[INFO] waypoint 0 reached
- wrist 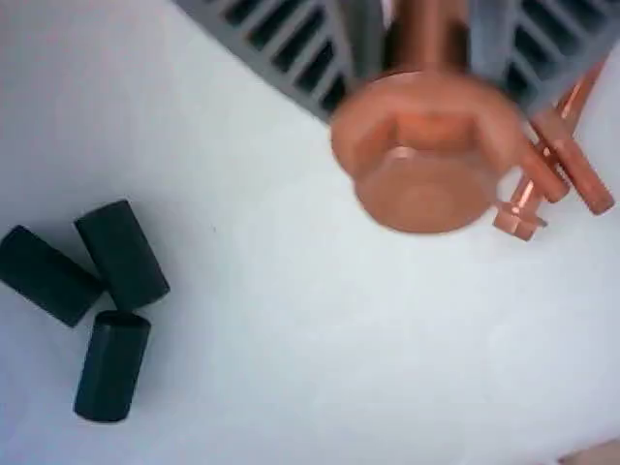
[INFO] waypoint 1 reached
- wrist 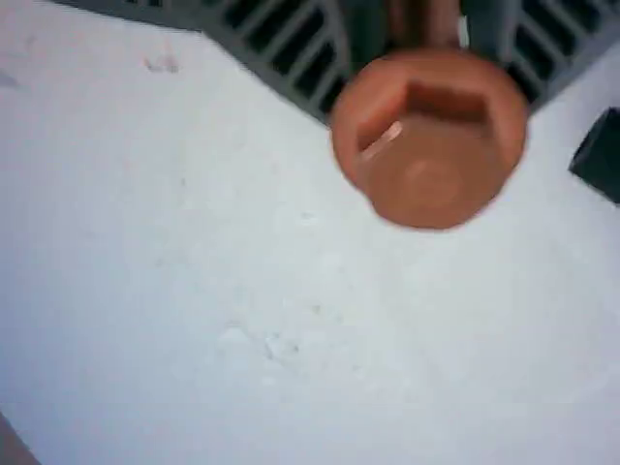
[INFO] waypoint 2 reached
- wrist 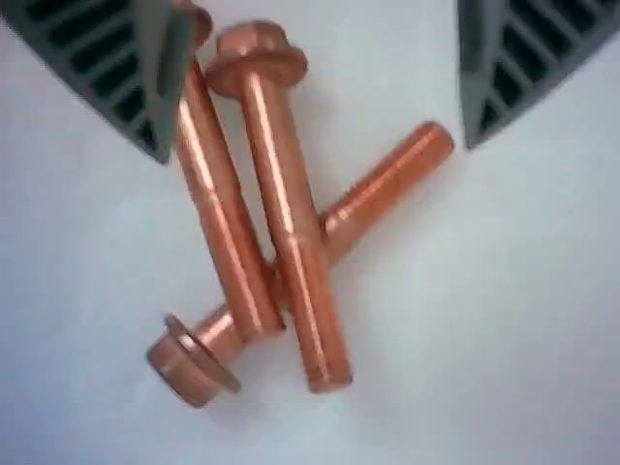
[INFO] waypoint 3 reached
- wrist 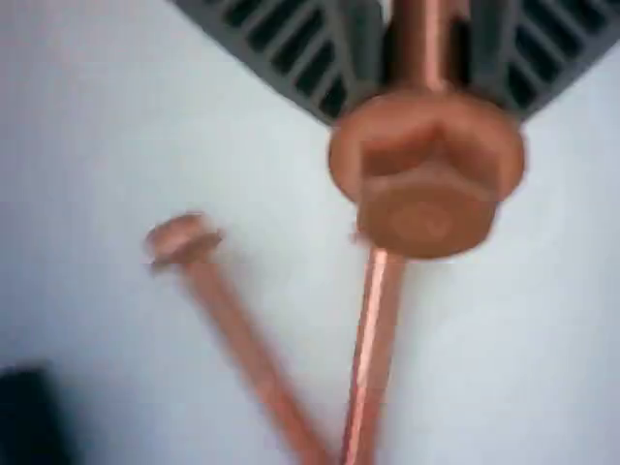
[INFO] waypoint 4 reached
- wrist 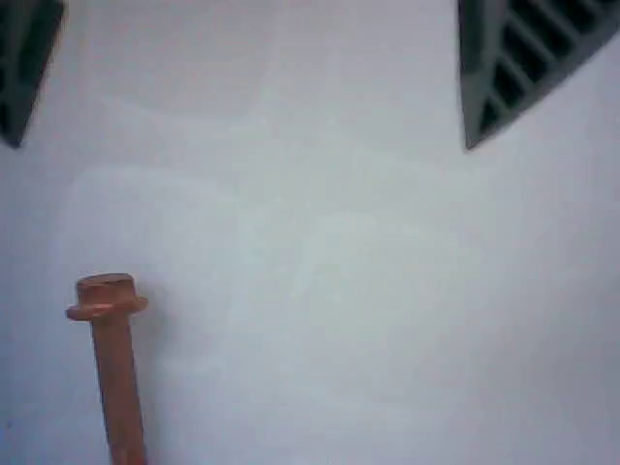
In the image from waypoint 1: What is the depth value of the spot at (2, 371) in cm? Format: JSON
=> {"estimate_cm": 15.9}
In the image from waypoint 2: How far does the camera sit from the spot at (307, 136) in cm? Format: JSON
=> {"estimate_cm": 17.2}
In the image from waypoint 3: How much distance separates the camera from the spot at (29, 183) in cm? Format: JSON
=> {"estimate_cm": 21.0}
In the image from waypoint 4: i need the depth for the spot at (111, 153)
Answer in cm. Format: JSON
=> {"estimate_cm": 21.6}
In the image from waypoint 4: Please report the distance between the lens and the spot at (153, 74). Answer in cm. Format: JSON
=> {"estimate_cm": 21.7}
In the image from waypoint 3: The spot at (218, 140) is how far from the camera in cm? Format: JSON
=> {"estimate_cm": 21.0}
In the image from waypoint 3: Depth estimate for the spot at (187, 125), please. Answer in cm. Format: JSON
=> {"estimate_cm": 20.7}
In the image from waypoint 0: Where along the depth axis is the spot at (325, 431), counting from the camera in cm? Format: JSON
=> {"estimate_cm": 27.2}
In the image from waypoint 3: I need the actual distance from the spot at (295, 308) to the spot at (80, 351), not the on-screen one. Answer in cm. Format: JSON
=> {"estimate_cm": 11.9}
